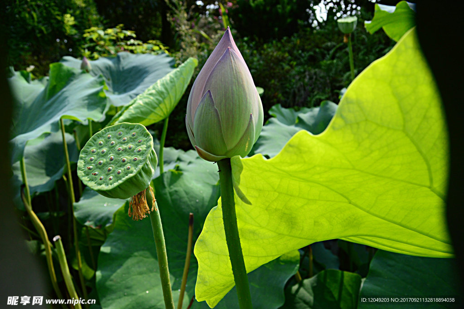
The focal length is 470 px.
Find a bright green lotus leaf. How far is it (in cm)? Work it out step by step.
Position in the image: (345, 178)
Edges: (196, 286), (441, 111)
Size in pixels = sqrt((441 - 196)^2 + (286 - 111)^2) = 301 px
Actual size ≈ 28.0 cm
Depth = focal length * actual size / size in pixels = 470 * 28.0 / 301 = 43.7 cm
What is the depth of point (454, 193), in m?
0.281
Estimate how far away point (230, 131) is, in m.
0.442
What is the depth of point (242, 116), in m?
0.444
